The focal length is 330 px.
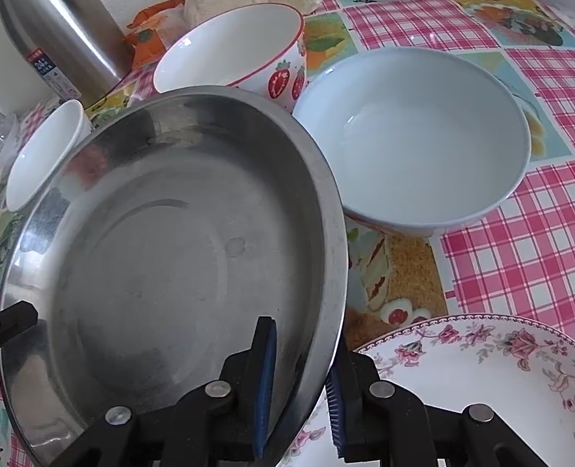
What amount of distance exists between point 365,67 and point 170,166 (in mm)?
129

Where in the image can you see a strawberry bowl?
(233, 47)

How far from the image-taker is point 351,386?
3.17 inches

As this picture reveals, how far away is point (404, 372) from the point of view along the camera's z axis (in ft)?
0.421

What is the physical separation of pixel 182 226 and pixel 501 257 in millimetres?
174

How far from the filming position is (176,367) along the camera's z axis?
14.1cm

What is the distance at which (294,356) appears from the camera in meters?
0.120

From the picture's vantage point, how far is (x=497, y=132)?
133 mm

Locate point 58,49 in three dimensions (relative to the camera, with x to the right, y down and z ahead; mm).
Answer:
(-278, -224, 278)

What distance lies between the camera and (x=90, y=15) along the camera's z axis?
0.284 m

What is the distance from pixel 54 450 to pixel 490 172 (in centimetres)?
27.8

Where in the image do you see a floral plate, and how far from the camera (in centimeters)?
(500, 402), 11.2 centimeters

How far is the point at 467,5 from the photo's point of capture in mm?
246

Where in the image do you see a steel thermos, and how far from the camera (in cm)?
(57, 14), 24.8 cm

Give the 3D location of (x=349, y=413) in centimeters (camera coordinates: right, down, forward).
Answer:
(1.5, 4.4, 7.1)

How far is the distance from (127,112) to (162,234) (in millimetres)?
89

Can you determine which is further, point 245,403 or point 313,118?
point 313,118

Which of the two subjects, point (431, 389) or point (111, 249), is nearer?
point (431, 389)

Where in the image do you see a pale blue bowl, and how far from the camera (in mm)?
(414, 135), 165 mm

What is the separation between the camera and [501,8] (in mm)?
233

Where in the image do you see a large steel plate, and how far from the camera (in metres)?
(175, 270), 0.163 metres

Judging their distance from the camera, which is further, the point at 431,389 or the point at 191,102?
the point at 191,102
